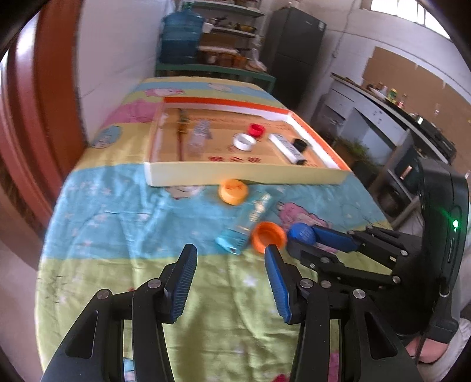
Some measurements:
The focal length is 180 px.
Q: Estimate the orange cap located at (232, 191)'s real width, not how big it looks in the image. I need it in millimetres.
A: 31
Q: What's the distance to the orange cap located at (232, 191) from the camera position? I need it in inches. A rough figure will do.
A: 8
